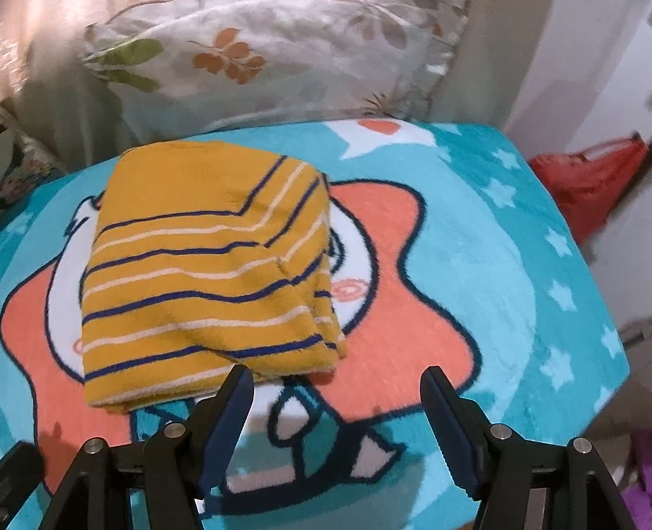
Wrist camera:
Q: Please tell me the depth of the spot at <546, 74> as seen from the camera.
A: approximately 0.471 m
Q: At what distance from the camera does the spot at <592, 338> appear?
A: approximately 0.266 m
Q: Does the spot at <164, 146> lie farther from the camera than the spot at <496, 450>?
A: yes
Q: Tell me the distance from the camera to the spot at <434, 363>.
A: approximately 0.237 m
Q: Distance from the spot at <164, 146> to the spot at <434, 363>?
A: approximately 0.353 m
